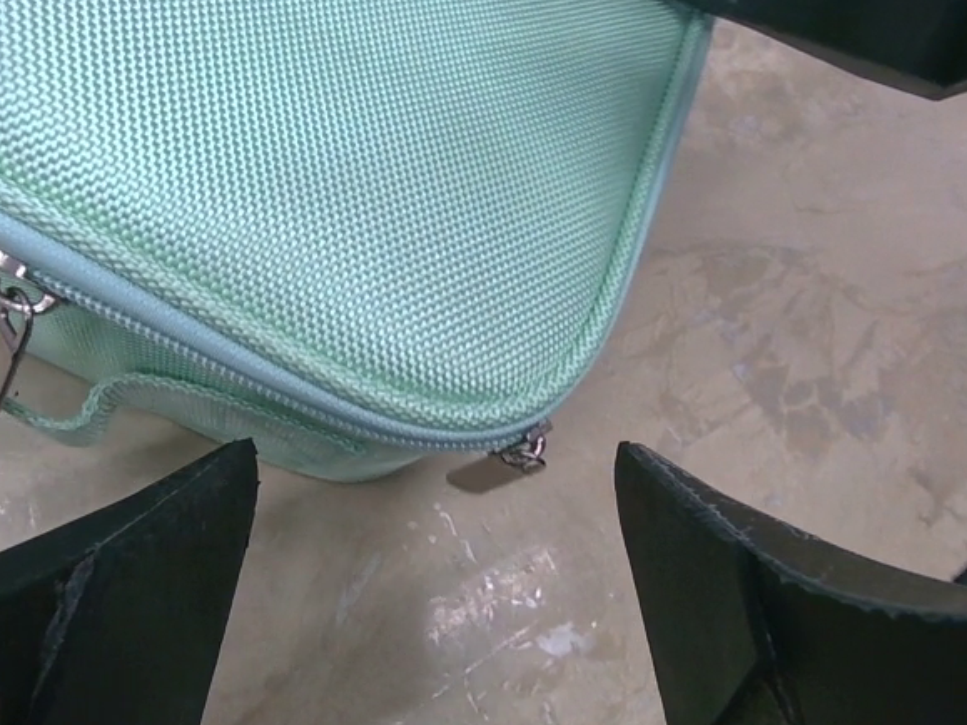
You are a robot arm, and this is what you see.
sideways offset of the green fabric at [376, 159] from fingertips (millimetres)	left: 9
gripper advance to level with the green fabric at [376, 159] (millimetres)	28
